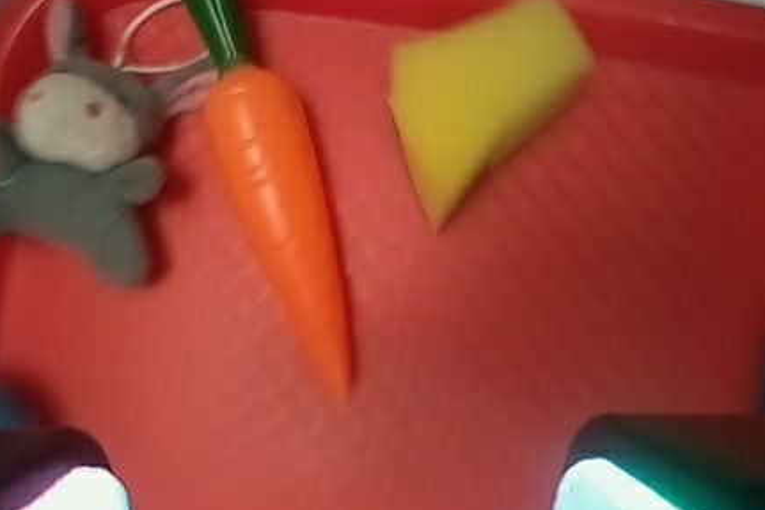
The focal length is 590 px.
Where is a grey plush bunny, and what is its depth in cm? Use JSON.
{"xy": [68, 162], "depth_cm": 16.3}
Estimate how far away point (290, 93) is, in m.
0.170
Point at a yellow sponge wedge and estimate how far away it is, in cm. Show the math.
Location: (480, 95)
Edge pixels: (404, 152), (558, 0)
Apparent size = sqrt((558 - 404)**2 + (152 - 0)**2) = 216 px
Actual size ~ 5.7 cm
Distance from the camera = focal length * actual size / apparent size = 590 * 5.7 / 216 = 15.6 cm
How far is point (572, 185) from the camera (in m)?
0.171
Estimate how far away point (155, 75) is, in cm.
18.6
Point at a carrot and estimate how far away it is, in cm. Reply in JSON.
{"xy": [283, 212], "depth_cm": 16.5}
